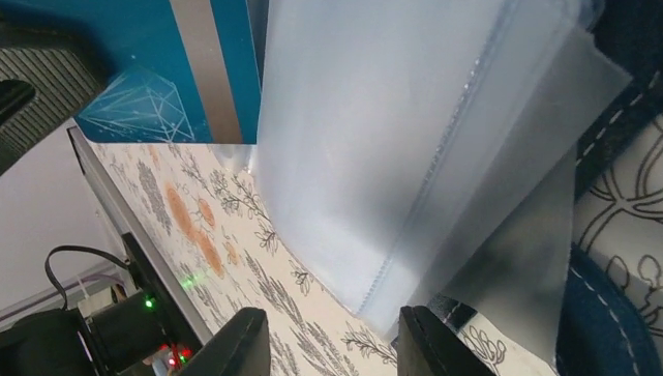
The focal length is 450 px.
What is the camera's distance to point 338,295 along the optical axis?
0.122 meters

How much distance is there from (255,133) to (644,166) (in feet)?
0.298

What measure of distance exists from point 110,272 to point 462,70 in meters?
0.829

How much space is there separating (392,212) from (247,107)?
2.01 inches

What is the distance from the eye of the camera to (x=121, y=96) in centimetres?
11.3

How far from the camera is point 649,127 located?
5.9 centimetres

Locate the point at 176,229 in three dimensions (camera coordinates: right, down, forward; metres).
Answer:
(-0.110, 0.029, 0.316)

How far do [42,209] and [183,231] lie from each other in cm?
47.5

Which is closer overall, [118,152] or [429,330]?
[429,330]

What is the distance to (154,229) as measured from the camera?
38.8cm

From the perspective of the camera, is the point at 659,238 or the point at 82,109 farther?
the point at 82,109

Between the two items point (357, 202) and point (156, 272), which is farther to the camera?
point (156, 272)

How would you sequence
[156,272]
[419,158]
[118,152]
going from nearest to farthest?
[419,158], [118,152], [156,272]

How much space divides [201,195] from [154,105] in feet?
0.406

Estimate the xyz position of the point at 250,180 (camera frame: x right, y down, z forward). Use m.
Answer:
(-0.032, -0.003, 0.175)

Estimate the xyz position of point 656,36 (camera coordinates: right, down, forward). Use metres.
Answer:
(0.040, -0.019, 0.054)

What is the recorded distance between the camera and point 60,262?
72.7cm

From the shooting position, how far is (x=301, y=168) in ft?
0.354

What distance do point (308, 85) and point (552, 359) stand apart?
0.070 metres

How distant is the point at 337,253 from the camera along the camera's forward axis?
0.370ft

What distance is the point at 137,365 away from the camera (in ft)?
1.419

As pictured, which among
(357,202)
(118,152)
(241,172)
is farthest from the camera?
(118,152)

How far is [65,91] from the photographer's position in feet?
0.344
